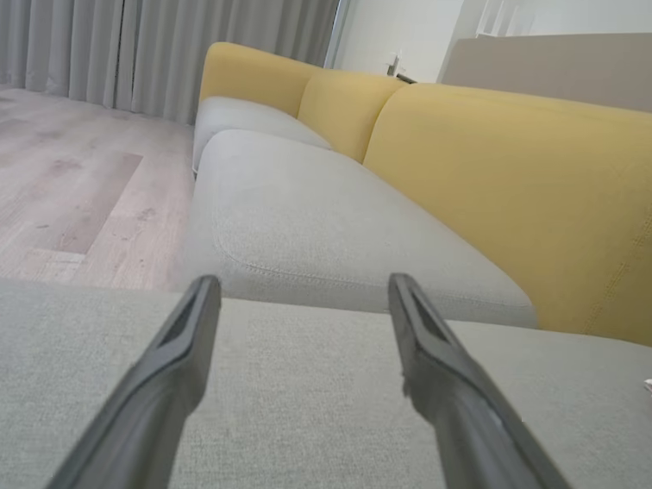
Are the camera and the yellow backrest near (559, 200) separated by more than 0.4 m? Format: JSON
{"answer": true}
camera to the spot at (246, 42) distance pls
Use m. Format: JSON
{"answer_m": 3.29}
Work out whether the spot at (107, 339) or the spot at (9, 131) is the more distant one. Format: JSON
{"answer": "spot at (9, 131)"}
